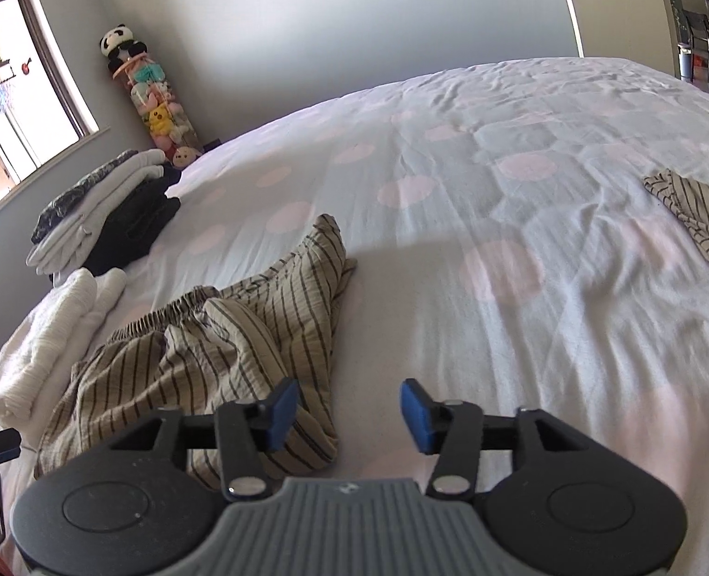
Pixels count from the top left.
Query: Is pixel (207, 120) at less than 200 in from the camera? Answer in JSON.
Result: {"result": true}
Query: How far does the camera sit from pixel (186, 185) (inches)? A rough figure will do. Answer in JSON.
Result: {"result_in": 34}
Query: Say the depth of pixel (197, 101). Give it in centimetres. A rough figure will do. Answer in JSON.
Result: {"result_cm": 181}
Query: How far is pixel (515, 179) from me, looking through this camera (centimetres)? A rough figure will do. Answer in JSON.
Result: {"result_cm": 33}
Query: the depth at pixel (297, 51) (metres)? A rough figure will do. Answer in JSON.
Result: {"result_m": 1.57}
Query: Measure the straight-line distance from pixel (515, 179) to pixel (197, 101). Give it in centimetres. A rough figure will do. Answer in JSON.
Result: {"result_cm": 216}
